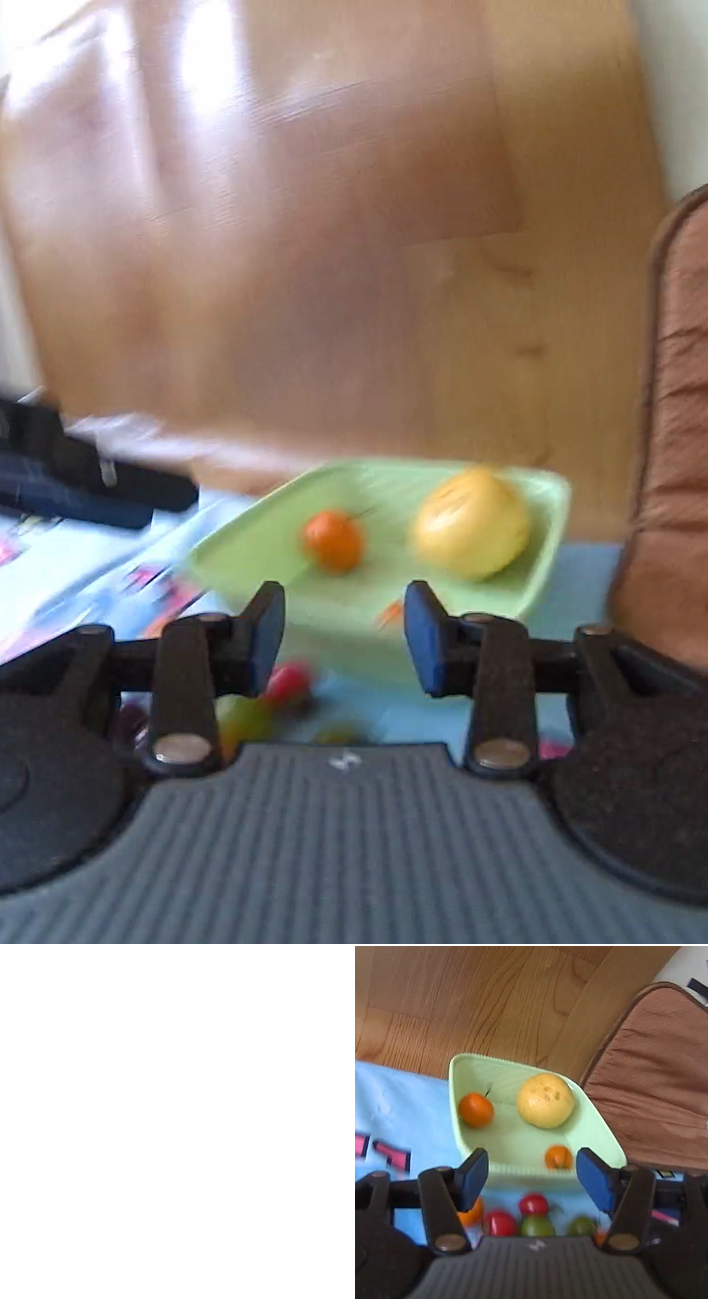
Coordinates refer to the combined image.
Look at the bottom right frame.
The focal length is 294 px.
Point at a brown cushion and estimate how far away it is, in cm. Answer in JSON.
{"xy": [667, 1083], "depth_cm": 49.7}
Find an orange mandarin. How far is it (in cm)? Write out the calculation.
Pixel: (476, 1109)
Opposite edges: (465, 1124), (486, 1098)
Apparent span = √((486 − 465)² + (1124 − 1098)²) = 33 px
Physical span ≈ 3.4 cm
Distance = focal length × physical span ÷ apparent span = 294 × 3.4 ÷ 33 = 30.3 cm
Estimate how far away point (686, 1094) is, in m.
0.530
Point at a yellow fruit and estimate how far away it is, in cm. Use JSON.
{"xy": [545, 1099], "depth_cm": 32.5}
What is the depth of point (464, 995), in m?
0.348
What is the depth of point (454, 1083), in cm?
28.2
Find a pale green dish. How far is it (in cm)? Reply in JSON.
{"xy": [593, 1127], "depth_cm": 33.8}
